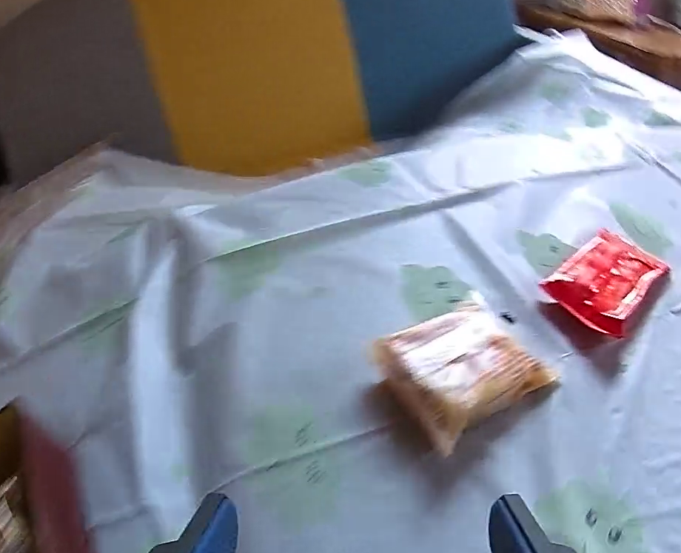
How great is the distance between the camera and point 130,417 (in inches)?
9.30

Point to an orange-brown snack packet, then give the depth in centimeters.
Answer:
(460, 371), 20.3 centimeters

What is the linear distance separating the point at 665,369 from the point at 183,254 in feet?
1.121

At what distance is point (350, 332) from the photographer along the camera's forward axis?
0.260 m

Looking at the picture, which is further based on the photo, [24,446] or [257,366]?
[257,366]

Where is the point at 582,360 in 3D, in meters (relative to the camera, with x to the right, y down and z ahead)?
(0.133, 0.041, 0.223)

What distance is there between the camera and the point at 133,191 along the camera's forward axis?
531 mm

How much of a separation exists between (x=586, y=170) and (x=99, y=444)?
441mm

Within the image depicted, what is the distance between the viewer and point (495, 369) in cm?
20.3

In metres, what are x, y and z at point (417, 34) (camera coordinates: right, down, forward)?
(0.144, -0.497, 0.818)

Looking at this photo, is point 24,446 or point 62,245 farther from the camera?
point 62,245

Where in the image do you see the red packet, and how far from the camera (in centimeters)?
[602,283], 24.9 centimeters

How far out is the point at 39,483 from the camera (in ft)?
0.538

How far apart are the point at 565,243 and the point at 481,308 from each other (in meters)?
0.112

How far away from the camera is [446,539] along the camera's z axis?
163mm

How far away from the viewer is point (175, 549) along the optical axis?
75 millimetres

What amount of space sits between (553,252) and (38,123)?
3.079 ft

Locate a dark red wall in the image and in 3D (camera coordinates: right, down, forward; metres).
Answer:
(54, 502), at (-0.140, 0.098, 0.166)

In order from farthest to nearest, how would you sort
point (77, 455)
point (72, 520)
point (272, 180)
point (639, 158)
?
1. point (272, 180)
2. point (639, 158)
3. point (77, 455)
4. point (72, 520)

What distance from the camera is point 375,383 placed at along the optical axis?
9.06 inches
